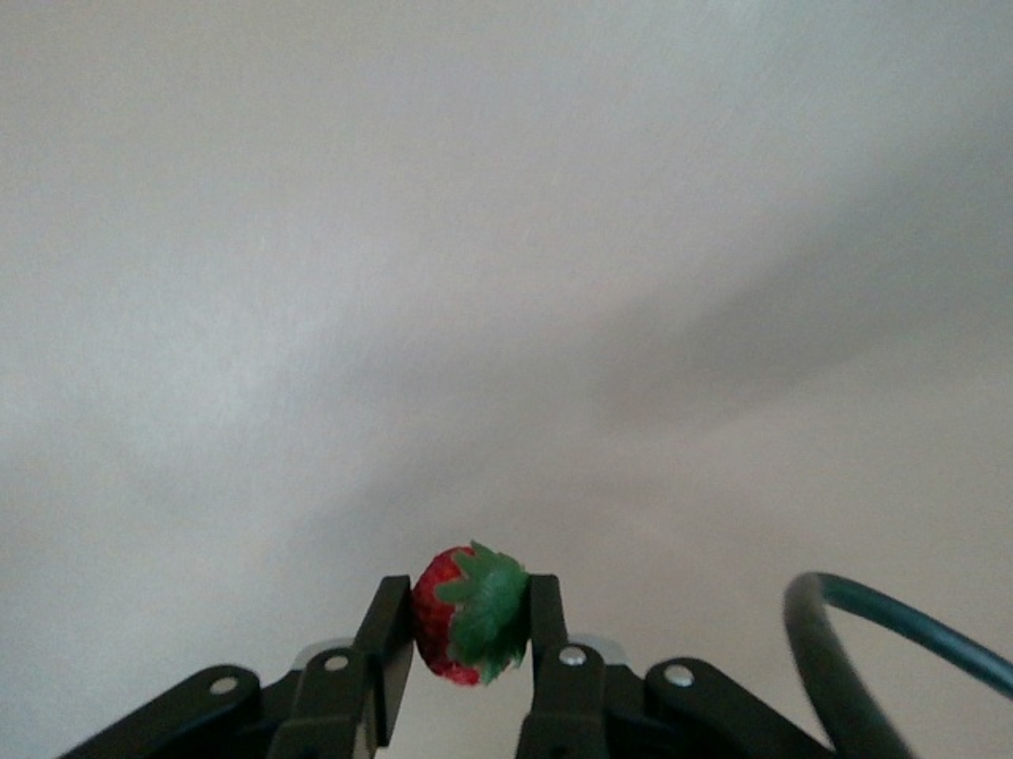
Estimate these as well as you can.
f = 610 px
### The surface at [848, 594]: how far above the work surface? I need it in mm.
It's 86 millimeters up.

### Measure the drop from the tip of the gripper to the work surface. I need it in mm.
The tips are 106 millimeters up.

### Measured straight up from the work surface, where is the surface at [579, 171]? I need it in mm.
It's 0 millimeters up.

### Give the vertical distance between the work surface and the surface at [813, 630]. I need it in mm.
Its height is 162 millimeters.

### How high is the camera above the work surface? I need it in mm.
The camera is at 240 millimeters.

